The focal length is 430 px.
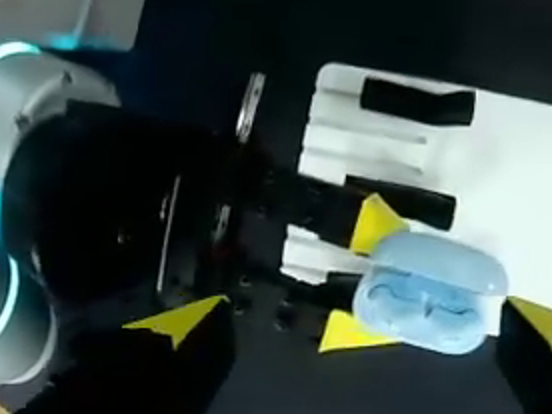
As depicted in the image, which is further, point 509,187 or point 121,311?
point 121,311

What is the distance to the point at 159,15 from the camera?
320 mm

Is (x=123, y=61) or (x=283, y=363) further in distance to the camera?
(x=123, y=61)

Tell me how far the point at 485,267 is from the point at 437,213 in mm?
109

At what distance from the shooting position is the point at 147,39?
1.065 ft

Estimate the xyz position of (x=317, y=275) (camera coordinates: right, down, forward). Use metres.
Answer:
(0.027, 0.046, 0.285)

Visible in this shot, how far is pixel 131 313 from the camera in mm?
346

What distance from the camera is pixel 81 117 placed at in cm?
15.2

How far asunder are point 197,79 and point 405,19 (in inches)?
6.28

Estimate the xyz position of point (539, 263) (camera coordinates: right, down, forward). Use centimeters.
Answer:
(16.7, 4.1, 23.5)

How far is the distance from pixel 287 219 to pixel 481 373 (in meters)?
0.20

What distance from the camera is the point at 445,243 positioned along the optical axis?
126mm

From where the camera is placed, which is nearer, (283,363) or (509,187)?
(509,187)

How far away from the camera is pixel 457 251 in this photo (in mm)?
124

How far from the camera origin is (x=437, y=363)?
0.27 meters

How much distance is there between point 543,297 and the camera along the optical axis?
0.24 m

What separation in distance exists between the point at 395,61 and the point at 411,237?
0.17 metres

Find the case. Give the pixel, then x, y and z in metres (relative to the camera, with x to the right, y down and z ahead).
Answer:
(435, 291), at (0.052, 0.029, 0.134)
